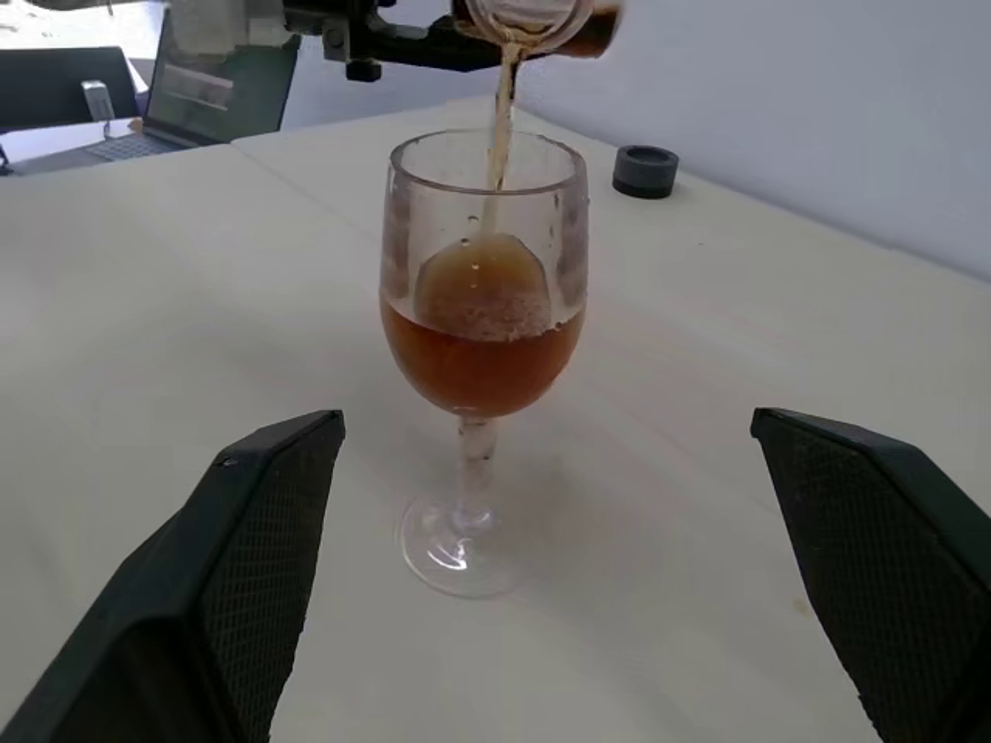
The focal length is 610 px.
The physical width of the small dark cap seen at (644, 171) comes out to 0.063 meters.
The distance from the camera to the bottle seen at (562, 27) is 0.189 meters.
